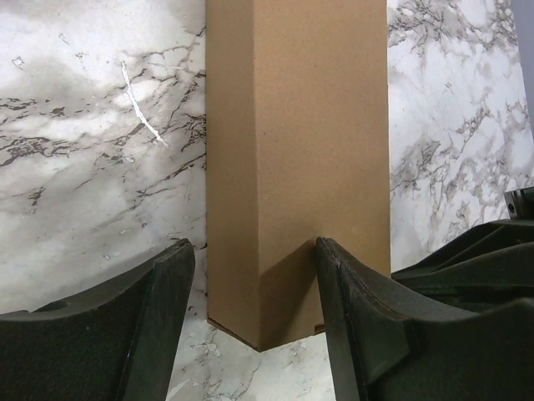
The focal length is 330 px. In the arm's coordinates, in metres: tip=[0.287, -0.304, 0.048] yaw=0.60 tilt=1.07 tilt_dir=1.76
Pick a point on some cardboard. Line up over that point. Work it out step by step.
Cardboard: pixel (297, 77)
Spot straight below the gripper: (254, 245)
Offset right in the picture ≈ 0.011 m
Offset up in the picture ≈ 0.075 m
Picture right, in the arm's axes = (cos(yaw), sin(yaw)) = (cos(0.60), sin(0.60)) = (0.825, 0.565)
Picture up, in the arm's axes = (-sin(yaw), cos(yaw)) = (-0.565, 0.825)
Move = offset right × picture right + offset up × picture up = 0.011 × (0.825, 0.565) + 0.075 × (-0.565, 0.825) = (-0.033, 0.068) m
Target = tip + move = (0.287, -0.304) + (-0.033, 0.068) = (0.254, -0.236) m
Length of the move = √((-0.033)² + 0.068²) = 0.076 m
Lined up to begin with (within 0.02 m)? 0.076 ≥ 0.02, so no
